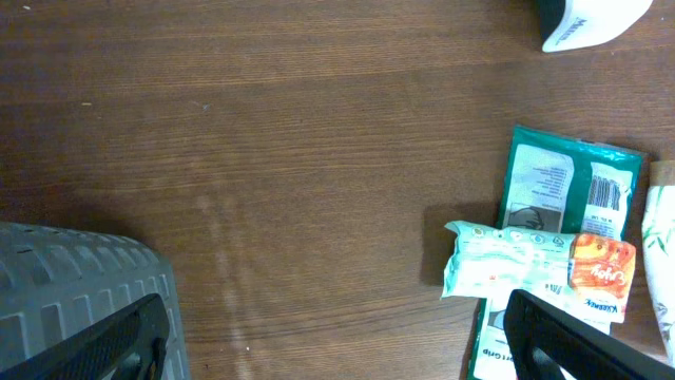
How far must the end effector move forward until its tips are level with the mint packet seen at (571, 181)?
25.3 cm
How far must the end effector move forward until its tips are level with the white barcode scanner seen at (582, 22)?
31.0 cm
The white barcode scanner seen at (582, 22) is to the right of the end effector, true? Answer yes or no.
yes
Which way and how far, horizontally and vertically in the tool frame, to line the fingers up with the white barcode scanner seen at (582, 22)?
right by 24.5 cm / up by 7.4 cm
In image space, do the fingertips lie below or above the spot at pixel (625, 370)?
above
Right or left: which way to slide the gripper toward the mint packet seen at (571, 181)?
right
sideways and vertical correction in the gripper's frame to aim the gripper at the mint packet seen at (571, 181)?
right by 24.2 cm / down by 7.5 cm
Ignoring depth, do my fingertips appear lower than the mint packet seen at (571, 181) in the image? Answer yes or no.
yes
